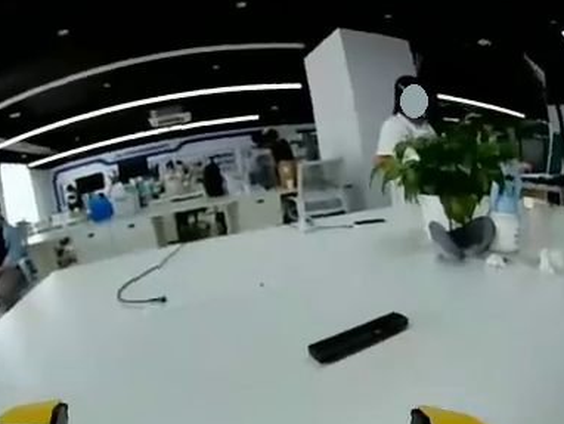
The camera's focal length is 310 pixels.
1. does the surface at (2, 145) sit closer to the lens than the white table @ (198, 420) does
No
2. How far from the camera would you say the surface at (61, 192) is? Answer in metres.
Around 4.499 metres.
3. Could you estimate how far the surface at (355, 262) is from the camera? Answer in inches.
It's about 27.6 inches away.
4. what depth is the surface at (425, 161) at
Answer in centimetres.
The camera is 72.4 centimetres from the surface at (425, 161).
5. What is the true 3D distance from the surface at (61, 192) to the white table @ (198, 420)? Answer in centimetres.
Best guess: 570.8 centimetres.
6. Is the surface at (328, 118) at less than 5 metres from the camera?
Yes
